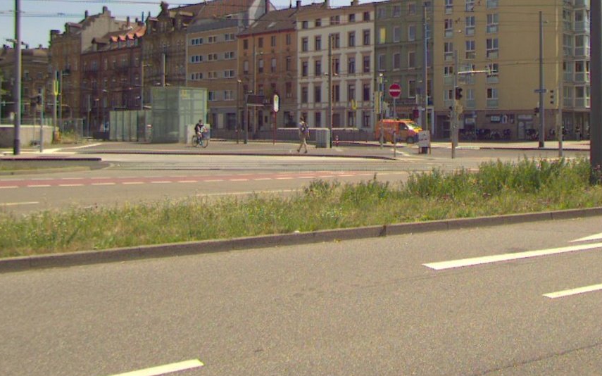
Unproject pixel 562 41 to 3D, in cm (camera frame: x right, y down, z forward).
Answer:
(2871, -1525, 7290)

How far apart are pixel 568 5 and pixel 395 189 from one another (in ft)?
228

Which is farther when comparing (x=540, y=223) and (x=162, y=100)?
(x=162, y=100)

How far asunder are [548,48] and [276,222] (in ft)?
228

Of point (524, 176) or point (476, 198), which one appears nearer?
point (476, 198)

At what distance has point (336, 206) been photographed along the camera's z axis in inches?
402

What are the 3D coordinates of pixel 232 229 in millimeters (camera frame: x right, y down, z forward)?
(-773, 451, 8136)

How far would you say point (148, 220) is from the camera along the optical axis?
8925 millimetres

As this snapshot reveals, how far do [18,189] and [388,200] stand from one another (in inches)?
300

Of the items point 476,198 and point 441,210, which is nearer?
point 441,210

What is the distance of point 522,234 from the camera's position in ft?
28.2

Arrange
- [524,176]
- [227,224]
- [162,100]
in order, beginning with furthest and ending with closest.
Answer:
[162,100] → [524,176] → [227,224]

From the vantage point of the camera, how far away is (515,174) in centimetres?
1314

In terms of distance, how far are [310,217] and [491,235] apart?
231cm

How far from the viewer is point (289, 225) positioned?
320 inches

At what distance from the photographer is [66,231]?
24.4ft

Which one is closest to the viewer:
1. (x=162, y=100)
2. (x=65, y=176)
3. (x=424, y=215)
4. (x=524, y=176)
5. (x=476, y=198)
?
(x=424, y=215)

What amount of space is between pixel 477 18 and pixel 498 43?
3.97 meters

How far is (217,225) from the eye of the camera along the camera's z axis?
846 centimetres

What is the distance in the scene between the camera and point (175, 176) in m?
17.6

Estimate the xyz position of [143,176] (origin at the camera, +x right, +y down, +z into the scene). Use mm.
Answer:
(-3825, -299, 17380)

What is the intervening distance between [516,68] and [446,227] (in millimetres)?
69501

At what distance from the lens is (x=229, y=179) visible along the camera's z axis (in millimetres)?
17137
